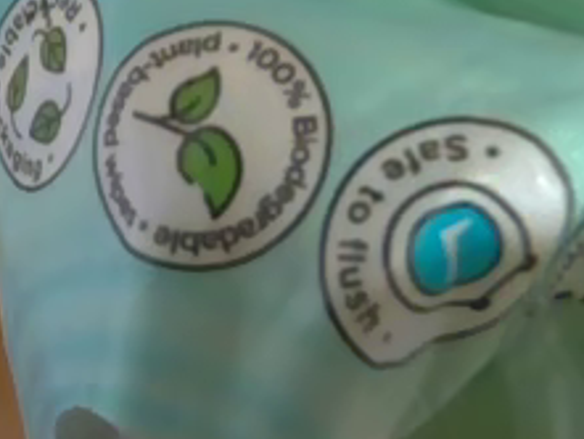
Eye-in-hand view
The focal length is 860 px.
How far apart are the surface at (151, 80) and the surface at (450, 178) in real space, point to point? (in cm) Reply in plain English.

Looks like 2.4 cm.

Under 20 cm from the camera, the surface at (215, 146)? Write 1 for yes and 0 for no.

1

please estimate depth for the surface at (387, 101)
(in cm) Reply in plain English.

6.7 cm.

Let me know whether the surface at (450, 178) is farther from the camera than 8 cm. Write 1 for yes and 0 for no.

0

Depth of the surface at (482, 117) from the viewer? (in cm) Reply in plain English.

Somewhere near 6.7 cm.

